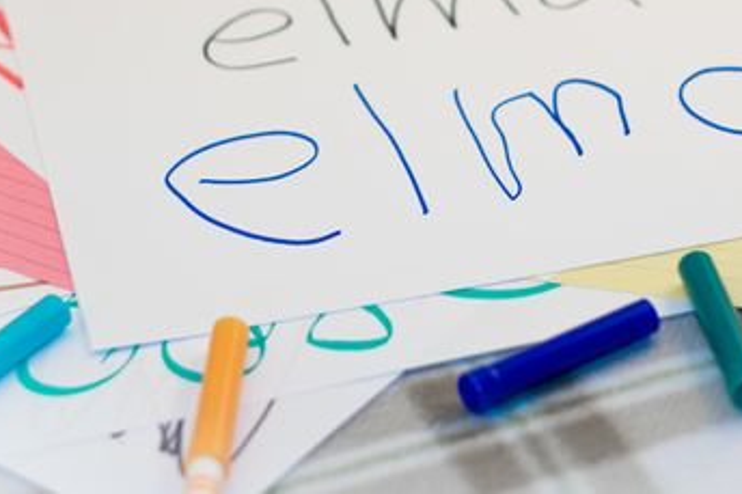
lens-to-green marker at (725, 333) distance ... 482mm
the dark blue marker at (555, 357) depth estimate ... 481mm
camera-to-surface at (149, 225) distance ... 518mm
